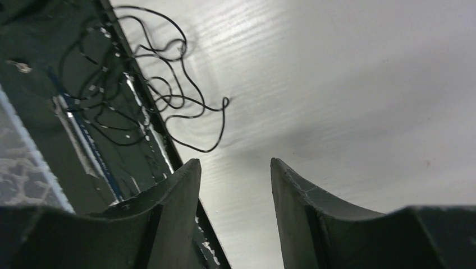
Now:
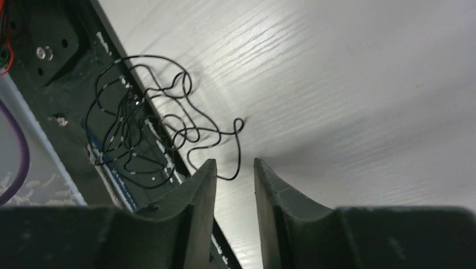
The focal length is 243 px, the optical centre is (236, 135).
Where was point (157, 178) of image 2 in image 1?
[132, 136]
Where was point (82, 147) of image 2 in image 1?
[47, 99]
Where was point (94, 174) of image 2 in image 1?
[59, 129]
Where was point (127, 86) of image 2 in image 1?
[109, 38]
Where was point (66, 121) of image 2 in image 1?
[29, 68]
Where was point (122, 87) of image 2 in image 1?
[103, 38]
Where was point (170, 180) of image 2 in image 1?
[146, 138]
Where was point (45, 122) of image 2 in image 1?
[1, 65]
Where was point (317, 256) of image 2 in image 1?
on the gripper
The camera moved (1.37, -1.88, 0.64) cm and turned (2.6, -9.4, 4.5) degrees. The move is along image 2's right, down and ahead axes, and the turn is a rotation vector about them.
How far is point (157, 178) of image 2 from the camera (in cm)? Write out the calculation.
Match in image 1: (132, 136)
Lens distortion: small
With the camera's turn undone = (132, 136) rotated by (-2.6, 9.4, -4.5) degrees = (177, 153)
Disparity in y = 153 − 178 = -25 px
Pixels from centre = 153 − 135 = 18 px
Depth = (focal length × move down − pixels from centre × move ahead) / disparity = (243 × (-1.88) − 18 × 0.64) / (-25) = (-456.84 − 11.52) / (-25) = -468.36 / (-25) = 18.7 cm
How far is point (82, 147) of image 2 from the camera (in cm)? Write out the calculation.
Match in image 1: (47, 99)
Lens distortion: small
With the camera's turn undone = (47, 99) rotated by (-2.6, 9.4, -4.5) degrees = (103, 125)
Disparity in y = 125 − 147 = -22 px
Pixels from centre = 125 − 135 = -10 px
Depth = (focal length × move down − pixels from centre × move ahead) / disparity = (243 × (-1.88) − (-10) × 0.64) / (-22) = (-456.84 − (-6.4)) / (-22) = -450.44 / (-22) = 20.5 cm
